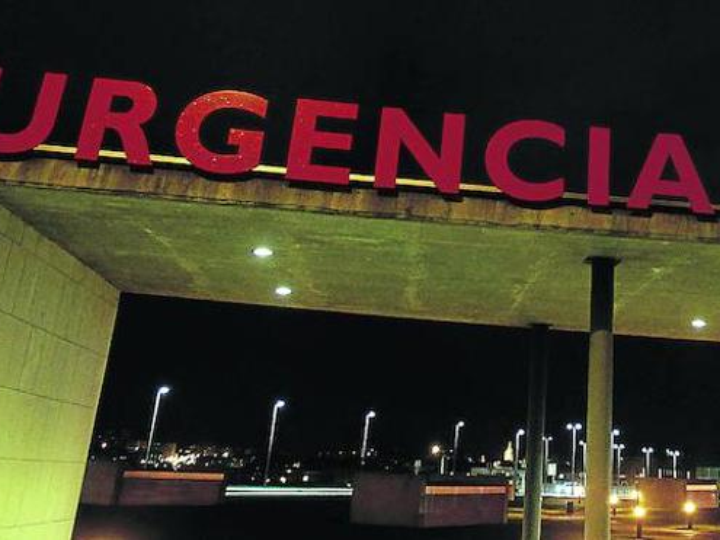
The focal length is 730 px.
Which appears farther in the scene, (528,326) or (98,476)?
(98,476)

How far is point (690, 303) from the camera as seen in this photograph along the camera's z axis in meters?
18.1

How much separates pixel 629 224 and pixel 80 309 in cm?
1280

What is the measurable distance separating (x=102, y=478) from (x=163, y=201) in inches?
876

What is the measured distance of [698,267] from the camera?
1478 centimetres

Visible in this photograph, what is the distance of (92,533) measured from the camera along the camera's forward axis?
69.3ft

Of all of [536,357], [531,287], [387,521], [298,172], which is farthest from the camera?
[387,521]

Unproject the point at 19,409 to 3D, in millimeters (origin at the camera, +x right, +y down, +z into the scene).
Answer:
(-7251, 2974, 15420)

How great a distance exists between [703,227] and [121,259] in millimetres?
12335

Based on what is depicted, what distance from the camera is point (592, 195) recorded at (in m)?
13.0

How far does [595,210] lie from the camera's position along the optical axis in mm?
13062

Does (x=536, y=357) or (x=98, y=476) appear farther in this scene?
(x=98, y=476)

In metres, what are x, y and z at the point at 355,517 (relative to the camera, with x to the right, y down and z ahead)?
(-0.19, 10.32, 30.60)

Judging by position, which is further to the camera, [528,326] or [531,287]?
[528,326]

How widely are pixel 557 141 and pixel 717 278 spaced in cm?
483

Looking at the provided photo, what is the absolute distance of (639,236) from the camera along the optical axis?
1313 cm

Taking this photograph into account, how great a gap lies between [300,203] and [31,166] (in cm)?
476

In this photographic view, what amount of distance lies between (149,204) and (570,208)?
7.52 m

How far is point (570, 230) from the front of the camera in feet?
42.6

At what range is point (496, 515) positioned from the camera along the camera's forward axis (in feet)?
111

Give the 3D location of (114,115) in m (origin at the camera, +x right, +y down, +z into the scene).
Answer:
(-4.47, -2.80, 13.20)

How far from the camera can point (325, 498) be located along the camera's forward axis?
50.9 m

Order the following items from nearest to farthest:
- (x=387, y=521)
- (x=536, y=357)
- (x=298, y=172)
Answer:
(x=298, y=172)
(x=536, y=357)
(x=387, y=521)
